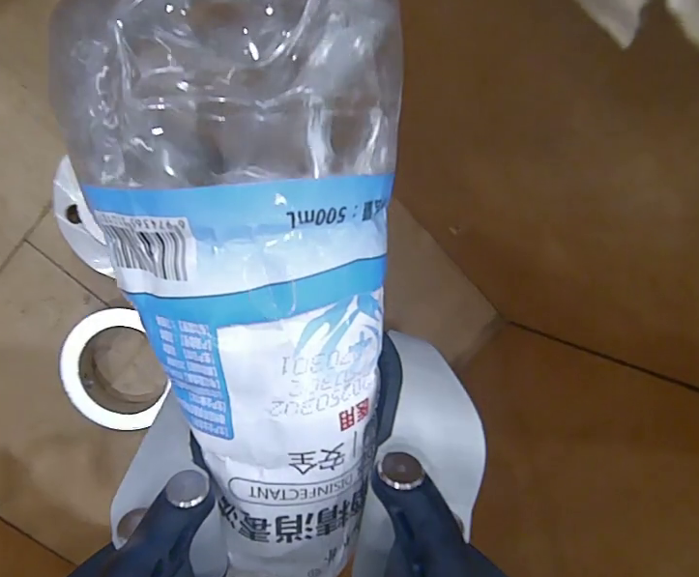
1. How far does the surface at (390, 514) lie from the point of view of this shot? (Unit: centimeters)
7.1 cm
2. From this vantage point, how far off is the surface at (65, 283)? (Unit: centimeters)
18.0 cm
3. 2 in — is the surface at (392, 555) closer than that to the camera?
no
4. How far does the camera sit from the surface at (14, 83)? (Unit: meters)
0.166 m
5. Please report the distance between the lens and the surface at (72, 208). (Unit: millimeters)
172 mm
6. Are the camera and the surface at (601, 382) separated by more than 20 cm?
no
